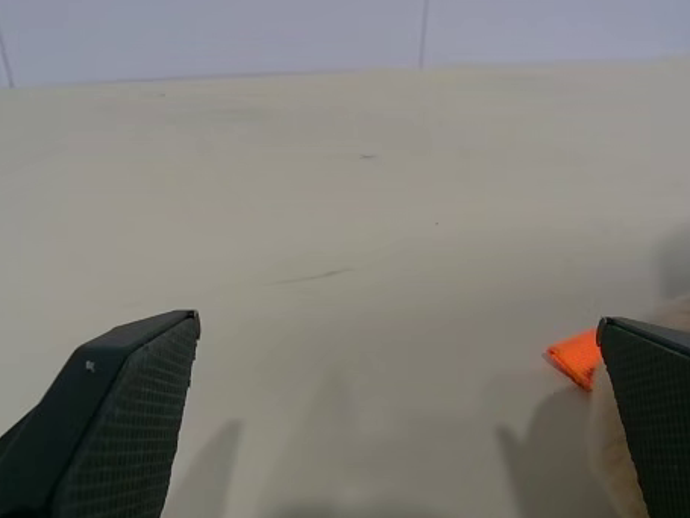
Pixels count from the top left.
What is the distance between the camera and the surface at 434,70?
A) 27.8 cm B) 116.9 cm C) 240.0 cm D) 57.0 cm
D)
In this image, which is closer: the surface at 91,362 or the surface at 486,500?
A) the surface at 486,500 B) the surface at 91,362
B)
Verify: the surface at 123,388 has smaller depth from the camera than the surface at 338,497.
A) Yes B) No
A)
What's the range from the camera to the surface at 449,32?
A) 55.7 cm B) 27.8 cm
A)
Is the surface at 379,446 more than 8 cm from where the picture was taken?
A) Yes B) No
A)
